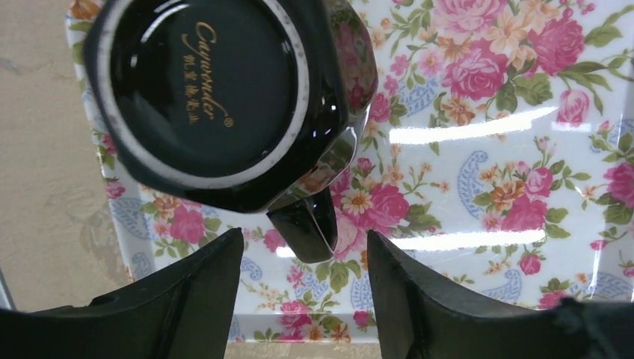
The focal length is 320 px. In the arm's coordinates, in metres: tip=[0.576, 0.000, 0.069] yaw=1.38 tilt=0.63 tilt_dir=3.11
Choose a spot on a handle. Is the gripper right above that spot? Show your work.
Handle: pixel (304, 221)
Spot straight below the gripper: (304, 235)
Error right in the image ≈ 0.005 m
Error up in the image ≈ 0.017 m
Image right, in the arm's axes = (cos(yaw), sin(yaw)) = (cos(1.38), sin(1.38)) = (0.190, 0.982)
Image up, in the arm's axes = (-sin(yaw), cos(yaw)) = (-0.982, 0.190)
Move = error right × image right + error up × image up = 0.005 × (0.190, 0.982) + 0.017 × (-0.982, 0.190) = (-0.016, 0.008) m
Target = tip + move = (0.576, 0.000) + (-0.016, 0.008) = (0.560, 0.008) m
Distance to move = √((-0.016)² + 0.008²) = 0.018 m
Lined up (within 0.02 m)? 0.018 < 0.02, so yes
